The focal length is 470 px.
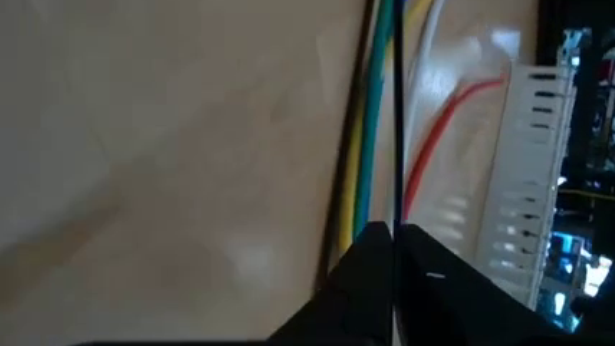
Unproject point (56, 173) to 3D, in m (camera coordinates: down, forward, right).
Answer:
(0.000, 0.092, -0.047)

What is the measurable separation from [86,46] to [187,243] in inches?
2.08

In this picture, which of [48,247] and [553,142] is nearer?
[48,247]

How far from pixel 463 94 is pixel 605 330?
0.166 m

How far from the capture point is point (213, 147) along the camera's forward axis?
4.85 inches

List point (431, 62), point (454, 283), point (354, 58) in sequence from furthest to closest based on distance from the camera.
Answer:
point (431, 62) → point (354, 58) → point (454, 283)

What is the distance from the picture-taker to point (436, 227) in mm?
282

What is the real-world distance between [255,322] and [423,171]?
0.444ft

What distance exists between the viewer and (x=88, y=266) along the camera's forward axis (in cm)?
10.1

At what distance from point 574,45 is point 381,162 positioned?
14.53 inches

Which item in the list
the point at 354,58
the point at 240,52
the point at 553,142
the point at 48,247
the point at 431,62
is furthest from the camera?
the point at 553,142

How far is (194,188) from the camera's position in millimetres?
121

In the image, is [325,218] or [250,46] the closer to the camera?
[250,46]

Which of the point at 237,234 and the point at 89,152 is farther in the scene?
the point at 237,234

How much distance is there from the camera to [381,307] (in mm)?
65

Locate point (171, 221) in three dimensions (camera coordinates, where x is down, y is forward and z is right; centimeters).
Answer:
(1.2, 11.7, -3.3)

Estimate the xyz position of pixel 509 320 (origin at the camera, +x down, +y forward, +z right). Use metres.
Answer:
(0.019, 0.059, 0.026)

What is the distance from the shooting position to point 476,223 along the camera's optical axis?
0.365m

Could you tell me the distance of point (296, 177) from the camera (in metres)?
0.155

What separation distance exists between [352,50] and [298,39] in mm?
34

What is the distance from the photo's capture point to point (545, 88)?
0.376 meters

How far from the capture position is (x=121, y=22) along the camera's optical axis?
97 millimetres
